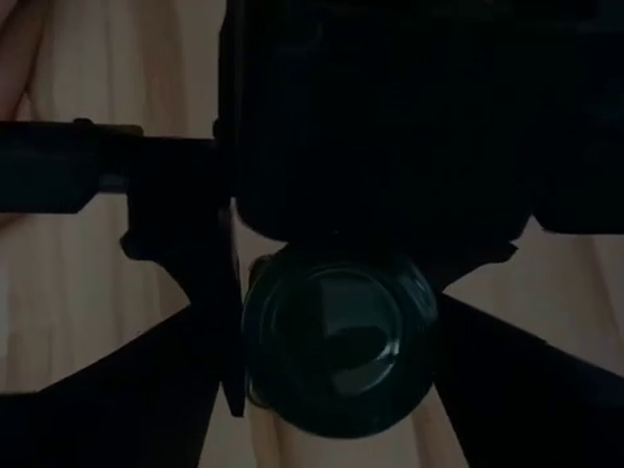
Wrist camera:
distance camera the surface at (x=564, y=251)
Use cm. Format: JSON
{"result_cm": 27.7}
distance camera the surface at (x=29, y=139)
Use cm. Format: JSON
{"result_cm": 9.0}
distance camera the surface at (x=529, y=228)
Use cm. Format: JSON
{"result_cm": 27.8}
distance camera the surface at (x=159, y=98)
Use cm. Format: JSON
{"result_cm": 27.6}
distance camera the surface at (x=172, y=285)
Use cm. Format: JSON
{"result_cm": 25.1}
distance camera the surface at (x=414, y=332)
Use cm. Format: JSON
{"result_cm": 9.0}
